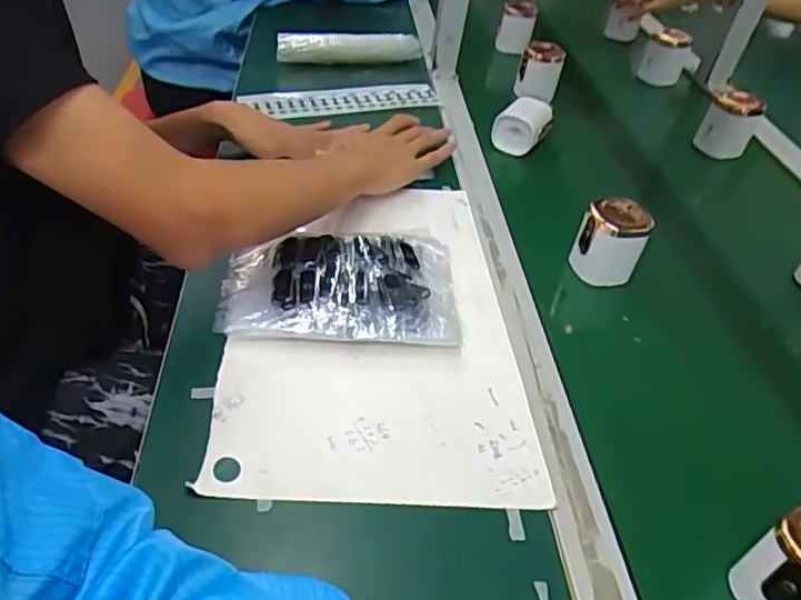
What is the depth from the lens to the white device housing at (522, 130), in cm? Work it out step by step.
Edge pixels: (497, 150), (545, 102)
Real size parallel to the image plane ≈ 8.8 cm
Size in pixels = √((545 - 497)² + (150 - 102)²) = 68 px
Focal length ≈ 640 px
Depth = focal length × real size / size in pixels = 640 × 8.8 / 68 = 82.8 cm
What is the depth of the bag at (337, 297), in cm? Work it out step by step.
Edge pixels: (222, 281), (453, 292)
Real size parallel to the image plane ≈ 21.6 cm
Size in pixels = √((453 - 222)² + (292 - 281)²) = 231 px
Depth = focal length × real size / size in pixels = 640 × 21.6 / 231 = 59.8 cm
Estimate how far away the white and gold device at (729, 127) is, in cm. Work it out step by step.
Edge pixels: (743, 90), (715, 159)
Real size parallel to the image plane ≈ 9.8 cm
Size in pixels = √((743 - 715)² + (159 - 90)²) = 74 px
Depth = focal length × real size / size in pixels = 640 × 9.8 / 74 = 84.8 cm
